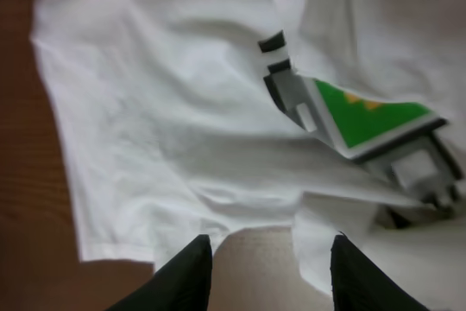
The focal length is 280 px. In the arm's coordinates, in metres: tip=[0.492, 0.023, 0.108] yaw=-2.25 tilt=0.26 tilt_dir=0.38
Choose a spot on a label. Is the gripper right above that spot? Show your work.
Label: at (369, 125)
Going straight down, the gripper lands at: (305, 164)
Gap right in the picture: about 0.038 m
Gap up in the picture: about 0.028 m
Picture right, in the arm's axes = (cos(yaw), sin(yaw)) = (cos(-2.25), sin(-2.25)) = (-0.628, -0.778)
Picture up, in the arm's axes = (-sin(yaw), cos(yaw)) = (0.778, -0.628)
Move = gap right * picture right + gap up * picture up = 0.038 * (-0.628, -0.778) + 0.028 * (0.778, -0.628) = (-0.002, -0.047) m
New position = tip + move = (0.492, 0.023) + (-0.002, -0.047) = (0.490, -0.024) m
Distance to move = sqrt((-0.002)^2 + (-0.047)^2) = 0.047 m
Lined up (within 0.02 m)? 0.047 >= 0.02, so no
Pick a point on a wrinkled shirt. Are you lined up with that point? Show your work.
Wrinkled shirt: at (172, 130)
Going straight down, the gripper lands at: (305, 164)
Gap right in the picture: about -0.109 m
Gap up in the picture: about 0.014 m
Picture right, in the arm's axes = (cos(yaw), sin(yaw)) = (cos(-2.25), sin(-2.25)) = (-0.628, -0.778)
Picture up, in the arm's axes = (-sin(yaw), cos(yaw)) = (0.778, -0.628)
Move = gap right * picture right + gap up * picture up = -0.109 * (-0.628, -0.778) + 0.014 * (0.778, -0.628) = (0.079, 0.076) m
New position = tip + move = (0.492, 0.023) + (0.079, 0.076) = (0.571, 0.099) m
Distance to move = sqrt(0.079^2 + 0.076^2) = 0.110 m
Lined up (within 0.02 m)? 0.110 >= 0.02, so no
